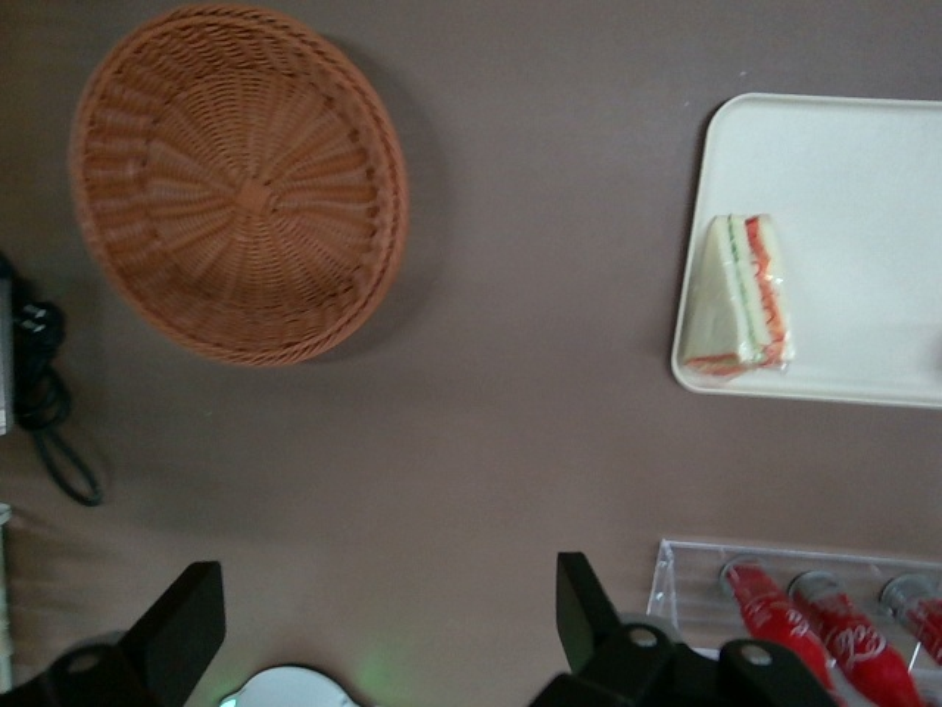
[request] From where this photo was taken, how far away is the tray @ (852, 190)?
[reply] 498 mm
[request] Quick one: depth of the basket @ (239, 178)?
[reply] 513 mm
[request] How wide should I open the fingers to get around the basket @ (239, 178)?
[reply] 289 mm
